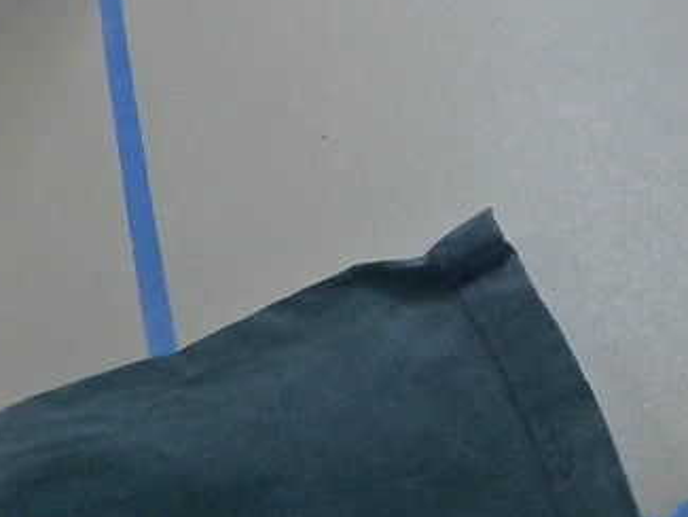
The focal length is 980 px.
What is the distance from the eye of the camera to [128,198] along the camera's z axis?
0.390 m

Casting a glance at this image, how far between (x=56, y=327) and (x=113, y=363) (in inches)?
1.15

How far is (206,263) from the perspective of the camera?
0.364 metres

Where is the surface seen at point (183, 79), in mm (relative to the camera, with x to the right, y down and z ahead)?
(-66, -74, 421)

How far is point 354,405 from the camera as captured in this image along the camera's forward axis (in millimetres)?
310

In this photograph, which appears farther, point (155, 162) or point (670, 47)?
point (155, 162)

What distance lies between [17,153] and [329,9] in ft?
0.461

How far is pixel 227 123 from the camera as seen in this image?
1.318ft

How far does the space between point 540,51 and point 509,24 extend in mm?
22

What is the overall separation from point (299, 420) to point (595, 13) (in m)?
0.207

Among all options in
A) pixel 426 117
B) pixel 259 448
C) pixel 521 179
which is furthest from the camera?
pixel 426 117

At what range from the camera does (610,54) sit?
1.240 feet

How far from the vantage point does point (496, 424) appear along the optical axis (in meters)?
0.296

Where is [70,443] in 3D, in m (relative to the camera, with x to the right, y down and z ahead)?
(-0.086, 0.059, 0.327)

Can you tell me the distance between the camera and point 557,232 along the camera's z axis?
0.336 metres

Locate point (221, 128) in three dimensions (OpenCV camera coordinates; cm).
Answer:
(-4.8, -5.2, 40.1)

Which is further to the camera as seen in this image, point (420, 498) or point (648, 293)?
point (648, 293)

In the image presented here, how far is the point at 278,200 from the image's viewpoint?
37.3cm

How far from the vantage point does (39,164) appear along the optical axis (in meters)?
0.410

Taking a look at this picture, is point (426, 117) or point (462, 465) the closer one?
point (462, 465)

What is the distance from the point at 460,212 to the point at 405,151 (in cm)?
3.8

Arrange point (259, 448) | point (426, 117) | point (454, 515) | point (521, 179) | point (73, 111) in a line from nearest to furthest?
point (454, 515) < point (259, 448) < point (521, 179) < point (426, 117) < point (73, 111)

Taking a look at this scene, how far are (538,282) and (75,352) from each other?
0.531 feet
